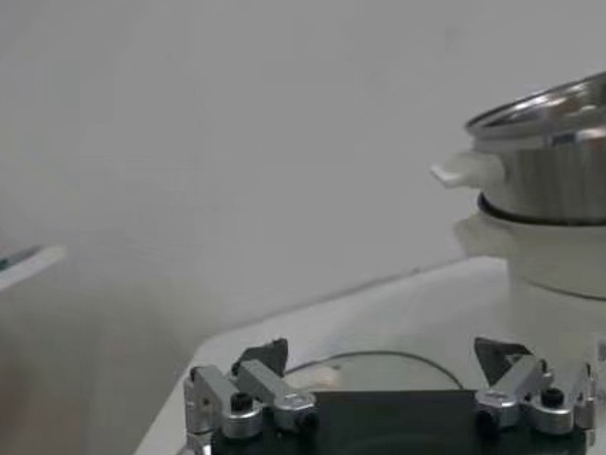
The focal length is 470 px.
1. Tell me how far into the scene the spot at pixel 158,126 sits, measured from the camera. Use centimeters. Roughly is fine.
70 centimeters.
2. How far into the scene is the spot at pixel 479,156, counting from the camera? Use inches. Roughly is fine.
14 inches.
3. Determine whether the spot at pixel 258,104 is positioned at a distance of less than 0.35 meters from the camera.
No.
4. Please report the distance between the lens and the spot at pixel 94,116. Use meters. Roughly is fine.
0.70 meters.
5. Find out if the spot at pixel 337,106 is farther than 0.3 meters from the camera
Yes.
